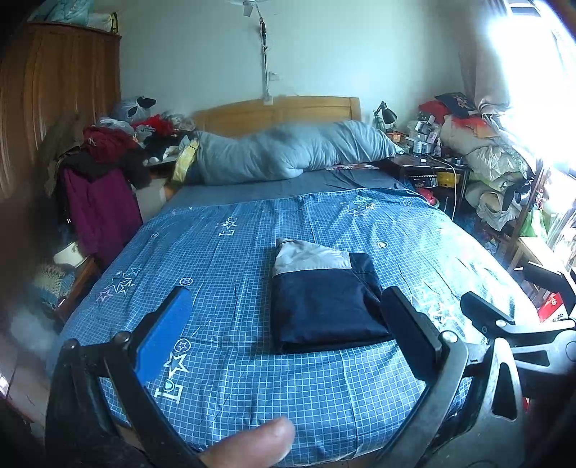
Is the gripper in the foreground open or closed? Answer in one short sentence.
The gripper is open.

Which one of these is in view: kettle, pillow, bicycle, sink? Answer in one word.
Pillow

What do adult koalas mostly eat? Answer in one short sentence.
Adult koalas mostly eat eucalyptus leaves.

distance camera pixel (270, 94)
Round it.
63 in.

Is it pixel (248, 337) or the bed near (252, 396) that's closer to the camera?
The bed near (252, 396).

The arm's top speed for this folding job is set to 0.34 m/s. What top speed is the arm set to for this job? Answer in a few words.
0.34 m/s

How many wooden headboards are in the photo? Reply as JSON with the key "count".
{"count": 1}

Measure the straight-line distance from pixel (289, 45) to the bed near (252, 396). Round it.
85 in.

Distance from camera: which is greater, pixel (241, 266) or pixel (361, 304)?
Pixel (241, 266).

